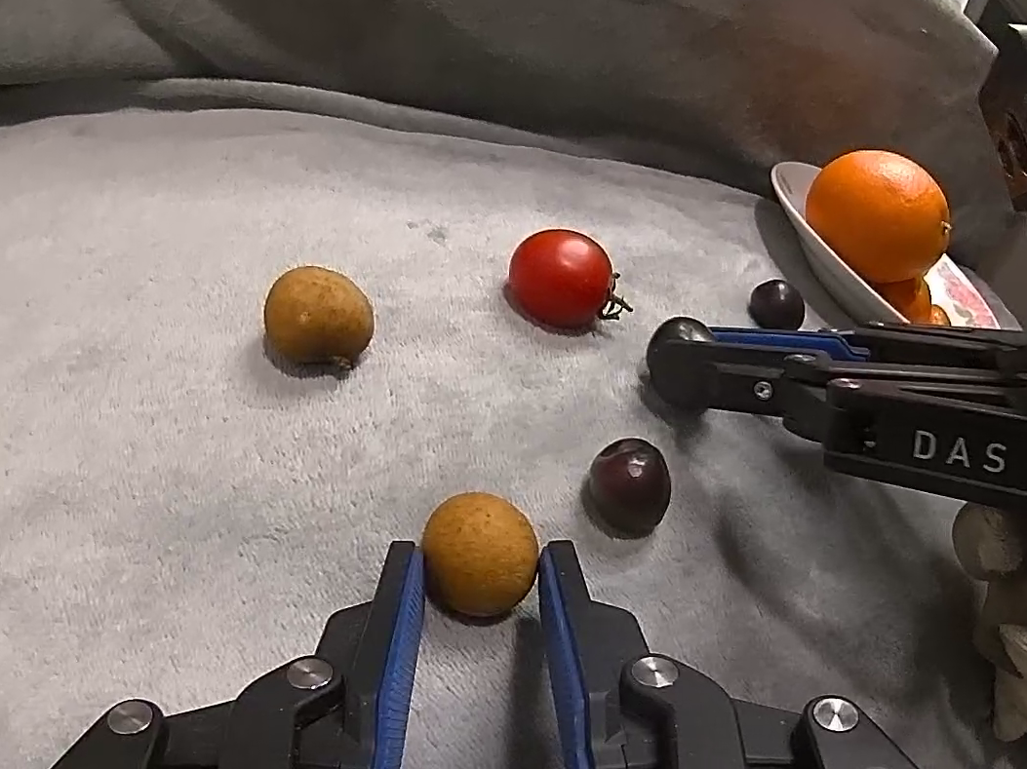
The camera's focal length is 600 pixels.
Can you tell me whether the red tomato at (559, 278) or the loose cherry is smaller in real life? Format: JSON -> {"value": "loose cherry"}
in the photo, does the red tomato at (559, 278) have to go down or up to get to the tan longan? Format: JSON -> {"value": "down"}
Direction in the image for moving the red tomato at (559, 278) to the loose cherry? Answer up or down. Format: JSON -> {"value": "down"}
